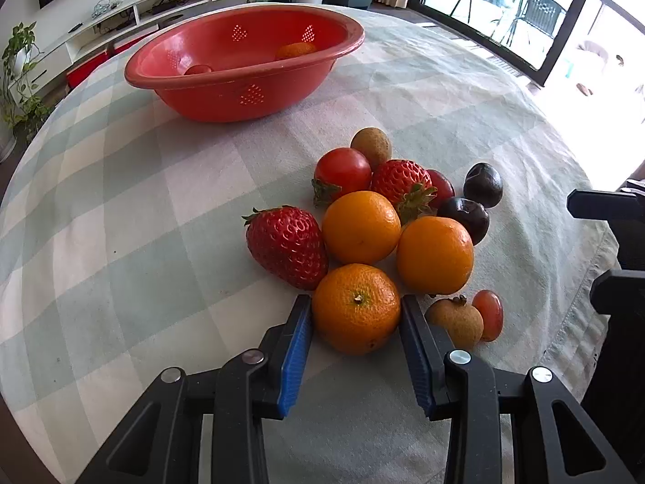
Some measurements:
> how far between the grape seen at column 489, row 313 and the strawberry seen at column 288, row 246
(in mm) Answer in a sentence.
A straight line from the grape seen at column 489, row 313 to the strawberry seen at column 288, row 246 would be 100mm long.
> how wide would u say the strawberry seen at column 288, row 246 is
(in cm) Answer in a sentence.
The real-world width of the strawberry seen at column 288, row 246 is close to 3.4cm.
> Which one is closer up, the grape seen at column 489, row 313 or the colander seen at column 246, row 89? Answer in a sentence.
In the comparison between the grape seen at column 489, row 313 and the colander seen at column 246, row 89, the closer to the camera is the grape.
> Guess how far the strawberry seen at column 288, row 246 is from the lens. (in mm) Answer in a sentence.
Along the camera's viewing axis, the strawberry seen at column 288, row 246 is 115mm out.
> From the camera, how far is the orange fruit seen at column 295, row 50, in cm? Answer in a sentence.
From the viewpoint of this photo, the orange fruit seen at column 295, row 50 is 20.0cm away.
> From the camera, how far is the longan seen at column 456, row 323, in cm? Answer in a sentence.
Seen from the camera, the longan seen at column 456, row 323 lies at a depth of 11.0cm.
